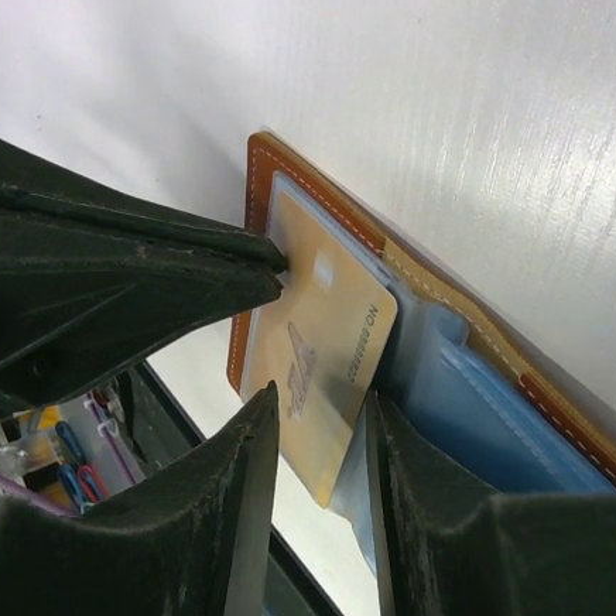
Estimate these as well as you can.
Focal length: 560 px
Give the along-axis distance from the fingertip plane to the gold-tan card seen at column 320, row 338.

Looks like 14mm.

